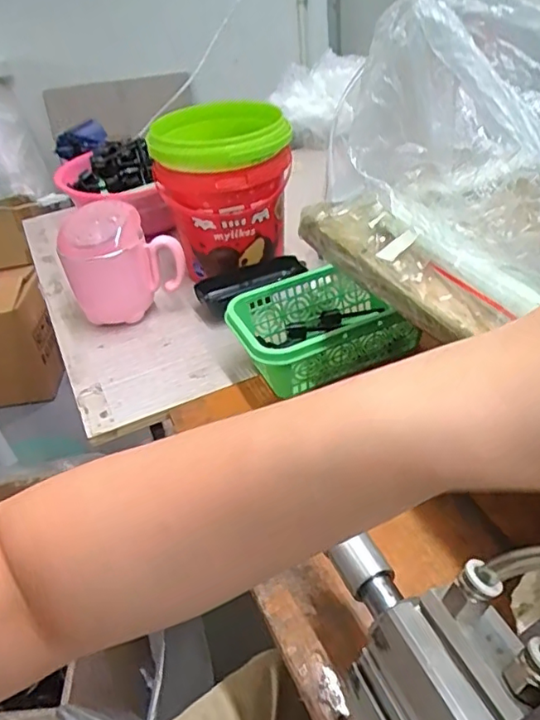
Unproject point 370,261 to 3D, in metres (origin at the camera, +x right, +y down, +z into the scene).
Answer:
(0.060, -0.058, 0.336)

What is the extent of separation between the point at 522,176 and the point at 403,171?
7.5 centimetres

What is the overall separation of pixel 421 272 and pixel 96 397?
0.298m

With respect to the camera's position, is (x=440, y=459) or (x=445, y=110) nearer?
(x=440, y=459)

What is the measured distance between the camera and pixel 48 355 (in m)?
1.544

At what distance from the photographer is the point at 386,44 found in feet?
0.972

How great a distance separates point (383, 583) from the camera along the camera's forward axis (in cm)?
24.9

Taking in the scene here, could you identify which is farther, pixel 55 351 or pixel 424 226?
pixel 55 351

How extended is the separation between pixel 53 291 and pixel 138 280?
0.157m

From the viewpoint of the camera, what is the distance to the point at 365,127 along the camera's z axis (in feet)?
1.045

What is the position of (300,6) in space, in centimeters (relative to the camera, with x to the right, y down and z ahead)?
(8.4, -98.0, 156.9)

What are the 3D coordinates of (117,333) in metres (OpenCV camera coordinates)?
(-0.147, -0.026, 0.547)

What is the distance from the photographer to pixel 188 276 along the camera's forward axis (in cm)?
62.0

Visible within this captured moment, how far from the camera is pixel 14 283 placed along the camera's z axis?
147.4 cm

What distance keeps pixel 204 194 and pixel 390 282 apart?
0.256 meters

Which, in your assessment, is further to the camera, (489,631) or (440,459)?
(489,631)

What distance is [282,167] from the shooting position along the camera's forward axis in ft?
1.771

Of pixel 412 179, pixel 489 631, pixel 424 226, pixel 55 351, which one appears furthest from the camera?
pixel 55 351

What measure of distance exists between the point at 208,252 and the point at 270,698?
39.5cm

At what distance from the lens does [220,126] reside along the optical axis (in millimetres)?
597

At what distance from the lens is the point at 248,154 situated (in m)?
0.500

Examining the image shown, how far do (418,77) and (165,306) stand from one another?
344 mm

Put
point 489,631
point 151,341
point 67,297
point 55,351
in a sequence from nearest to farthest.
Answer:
point 489,631 → point 151,341 → point 67,297 → point 55,351
